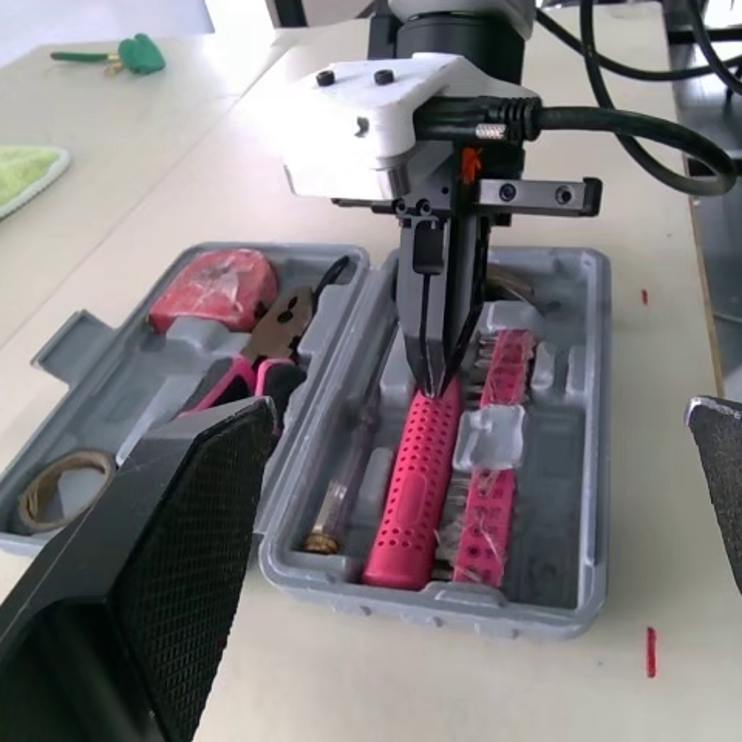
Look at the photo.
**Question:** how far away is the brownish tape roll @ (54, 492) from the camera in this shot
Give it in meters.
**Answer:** 0.252 m

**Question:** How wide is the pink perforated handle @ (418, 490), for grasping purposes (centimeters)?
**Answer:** 2.2 cm

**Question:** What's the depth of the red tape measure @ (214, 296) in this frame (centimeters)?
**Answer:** 31.8 cm

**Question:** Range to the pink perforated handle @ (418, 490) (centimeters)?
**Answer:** 22.3 cm

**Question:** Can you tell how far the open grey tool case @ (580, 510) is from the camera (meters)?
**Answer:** 0.225 m

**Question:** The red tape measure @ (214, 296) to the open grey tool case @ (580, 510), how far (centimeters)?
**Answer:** 21.5 cm

